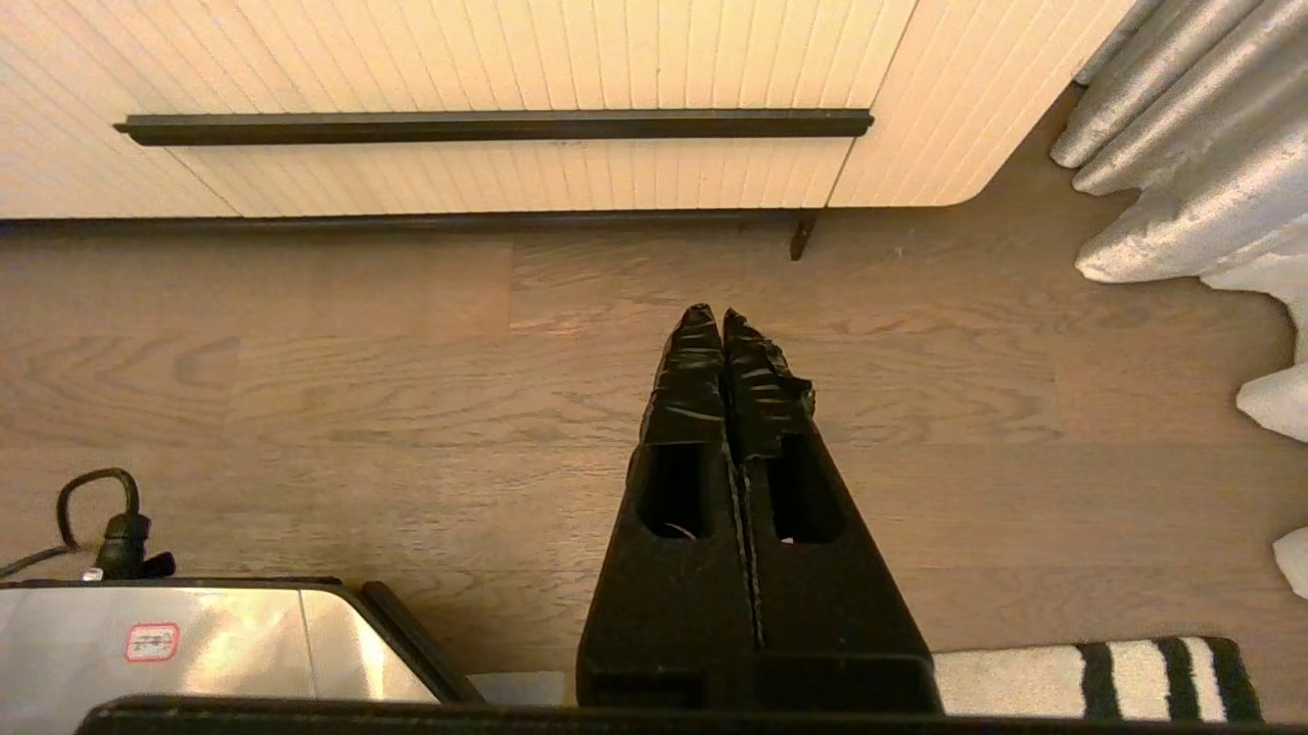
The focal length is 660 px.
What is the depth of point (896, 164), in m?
0.608
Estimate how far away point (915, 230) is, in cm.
78.6
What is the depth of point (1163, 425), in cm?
69.3
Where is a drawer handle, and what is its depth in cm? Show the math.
Location: (491, 126)
Opposite edges: (118, 131), (872, 122)
Apparent span = sqrt((872 - 118)^2 + (131 - 122)^2) = 754 px
True span: about 59.5 cm
Depth = focal length * true span / apparent span = 660 * 59.5 / 754 = 52.1 cm
